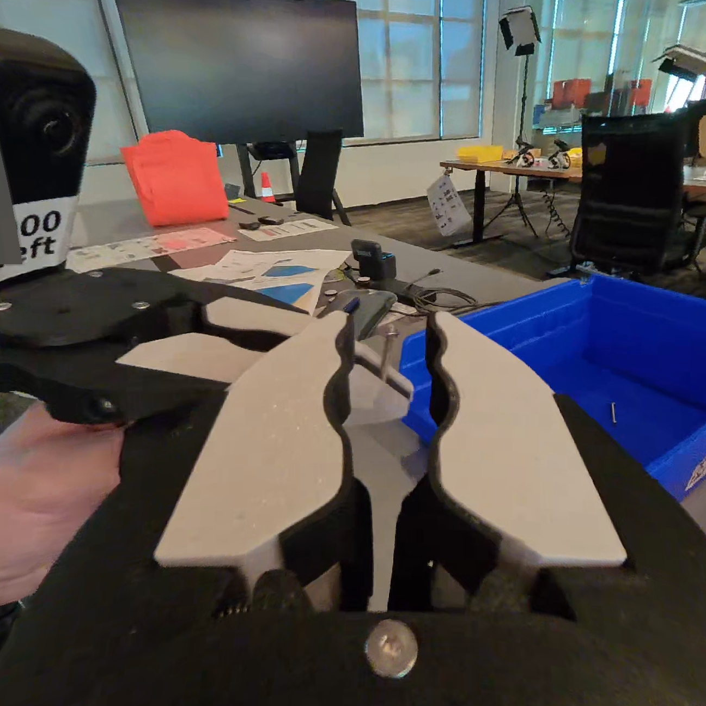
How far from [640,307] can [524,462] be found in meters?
0.473

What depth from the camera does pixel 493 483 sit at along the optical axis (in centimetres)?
7.3

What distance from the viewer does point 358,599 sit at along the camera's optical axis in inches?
11.04

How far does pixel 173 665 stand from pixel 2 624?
0.893 feet

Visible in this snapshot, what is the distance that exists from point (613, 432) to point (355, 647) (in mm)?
424

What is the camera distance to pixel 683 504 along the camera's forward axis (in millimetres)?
318

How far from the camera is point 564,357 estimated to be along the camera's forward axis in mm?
506

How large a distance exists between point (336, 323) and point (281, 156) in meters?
3.805

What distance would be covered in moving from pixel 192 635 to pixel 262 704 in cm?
1.1

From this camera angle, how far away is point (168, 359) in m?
0.147

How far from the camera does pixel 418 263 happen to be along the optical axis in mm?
1035

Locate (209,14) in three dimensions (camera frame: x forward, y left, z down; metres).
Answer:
(3.037, 0.952, -2.295)

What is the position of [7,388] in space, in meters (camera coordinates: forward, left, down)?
(0.144, 0.104, 0.010)

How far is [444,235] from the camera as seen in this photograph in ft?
12.266

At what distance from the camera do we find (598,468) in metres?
0.074

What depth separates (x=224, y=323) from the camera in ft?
0.565

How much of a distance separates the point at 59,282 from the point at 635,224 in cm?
225.8

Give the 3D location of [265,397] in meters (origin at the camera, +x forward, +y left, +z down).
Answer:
(0.095, 0.018, 0.009)
